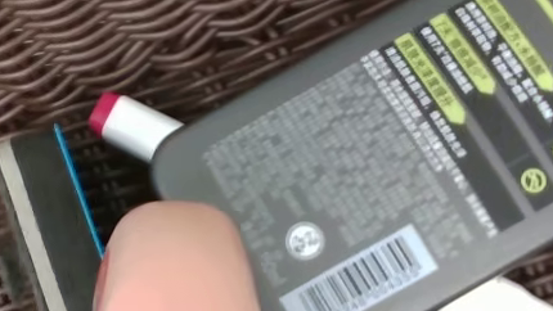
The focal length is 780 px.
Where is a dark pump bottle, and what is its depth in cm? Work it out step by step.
Position in the image: (364, 179)
Edge pixels: (335, 45), (471, 288)
Size in pixels = √((471 - 335)² + (288 - 45)²) = 278 px
True size ≈ 6.1 cm
Depth = focal length × true size / size in pixels = 780 × 6.1 / 278 = 17.1 cm
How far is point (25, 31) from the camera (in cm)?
20.5
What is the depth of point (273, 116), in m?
0.175
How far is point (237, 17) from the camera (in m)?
0.221
